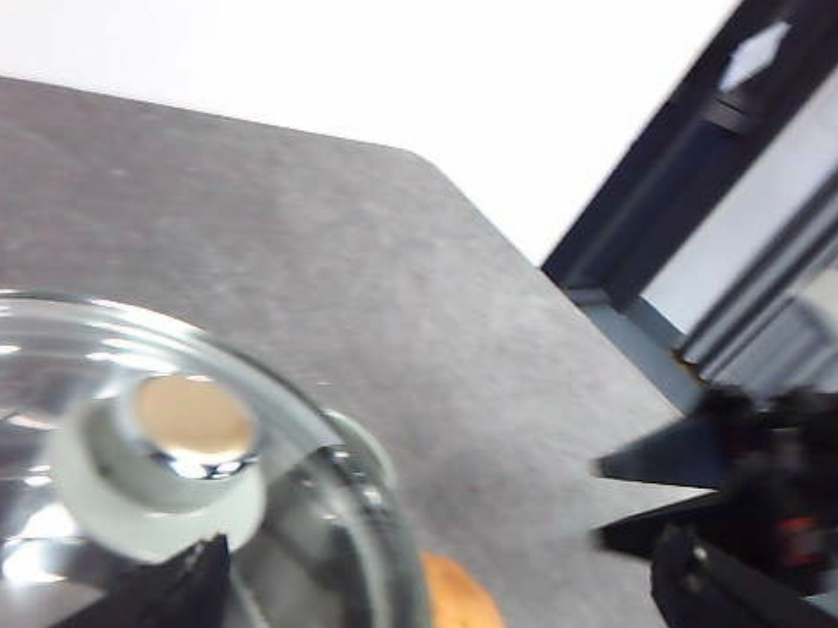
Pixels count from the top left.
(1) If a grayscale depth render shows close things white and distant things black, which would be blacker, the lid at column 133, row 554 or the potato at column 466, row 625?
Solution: the potato
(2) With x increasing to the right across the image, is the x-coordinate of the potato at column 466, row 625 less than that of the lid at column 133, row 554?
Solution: no
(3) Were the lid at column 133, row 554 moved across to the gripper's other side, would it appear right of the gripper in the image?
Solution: yes
